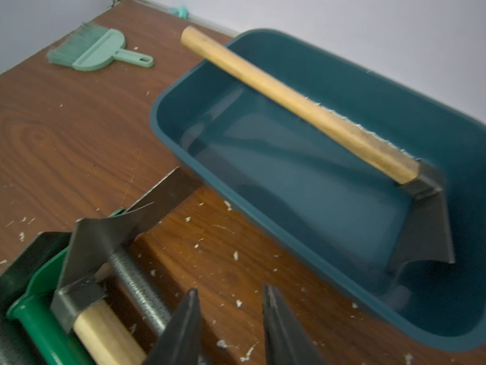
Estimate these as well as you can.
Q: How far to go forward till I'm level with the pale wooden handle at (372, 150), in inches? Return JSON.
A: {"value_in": 6.3}
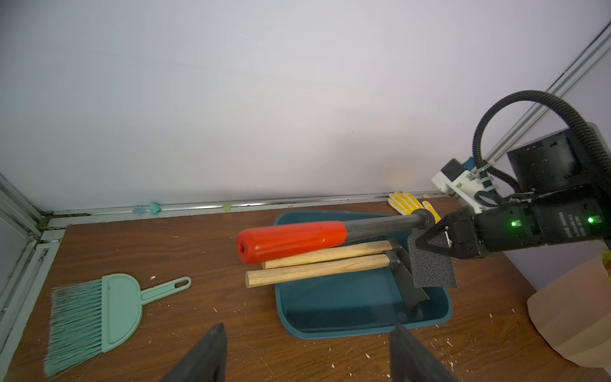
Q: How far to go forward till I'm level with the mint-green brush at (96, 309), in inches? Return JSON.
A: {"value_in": 7.0}
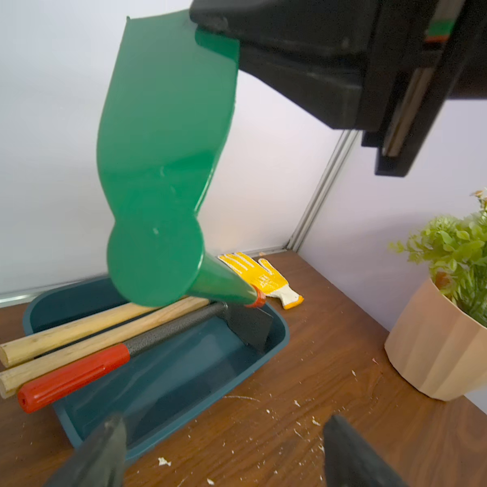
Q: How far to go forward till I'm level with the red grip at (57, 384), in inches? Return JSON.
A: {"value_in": 5.0}
